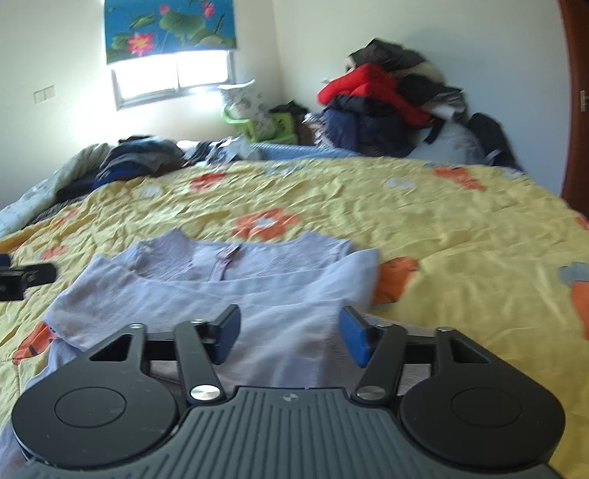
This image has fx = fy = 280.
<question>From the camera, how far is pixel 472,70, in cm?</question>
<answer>Roughly 136.6 cm.</answer>
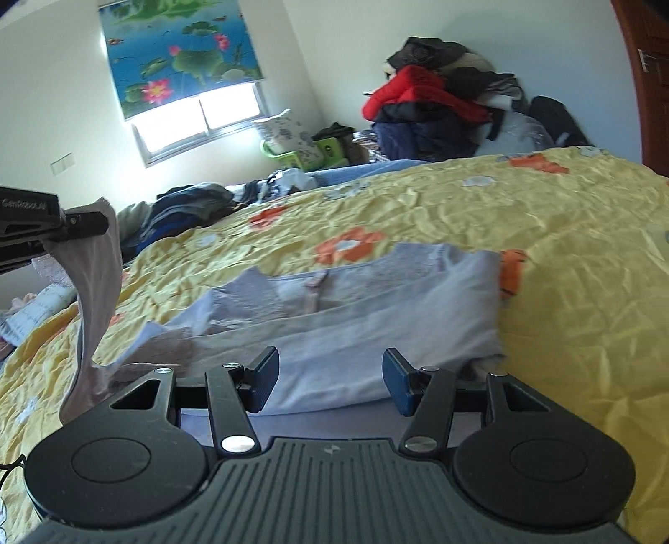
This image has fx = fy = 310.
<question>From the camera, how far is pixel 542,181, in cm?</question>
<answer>Roughly 40.6 cm.</answer>
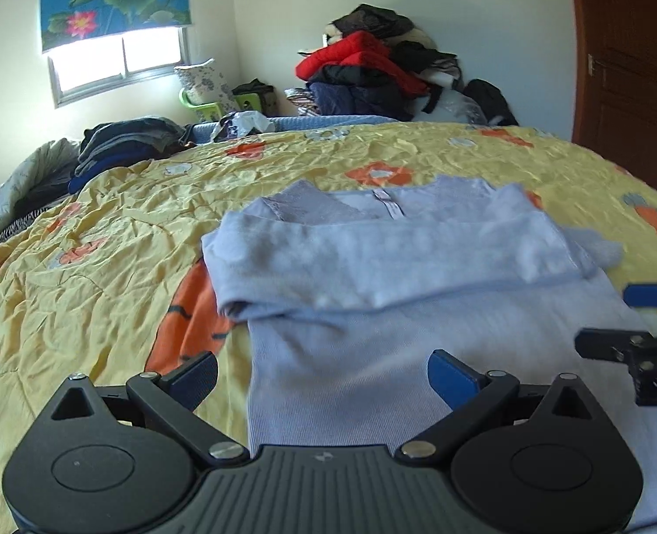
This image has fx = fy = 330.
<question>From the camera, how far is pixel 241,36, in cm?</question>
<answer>Roughly 230.5 cm.</answer>
